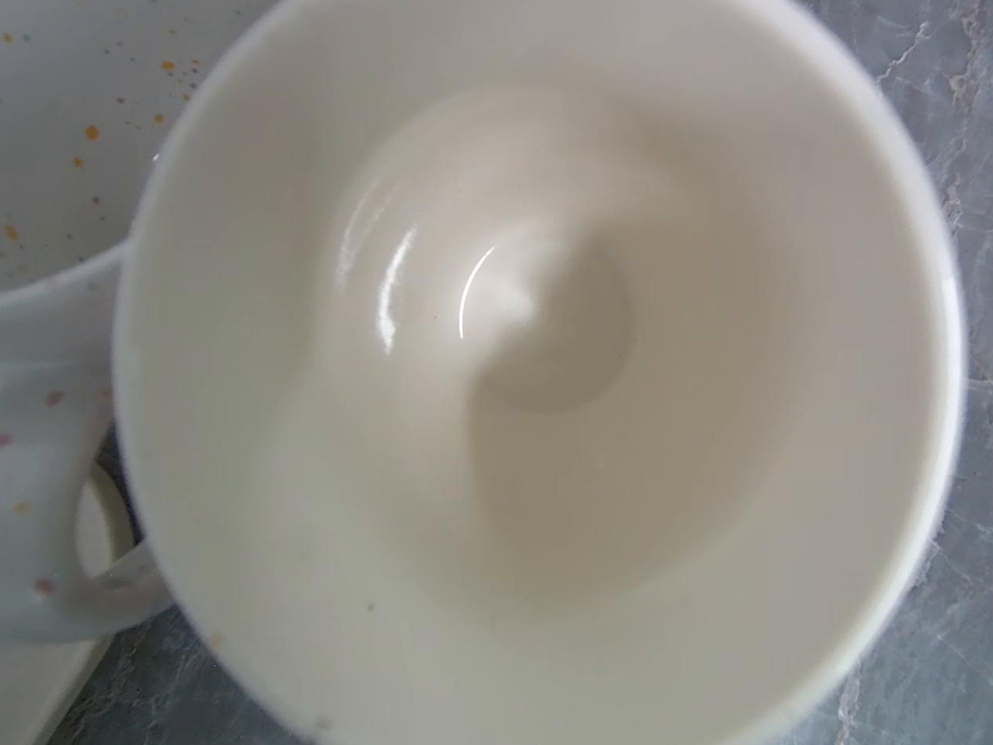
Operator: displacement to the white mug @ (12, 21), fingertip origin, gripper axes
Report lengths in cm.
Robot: 11 to the left, 9 up, 6 forward
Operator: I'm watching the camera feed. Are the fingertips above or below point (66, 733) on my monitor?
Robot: above
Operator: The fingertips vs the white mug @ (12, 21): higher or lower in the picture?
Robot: lower
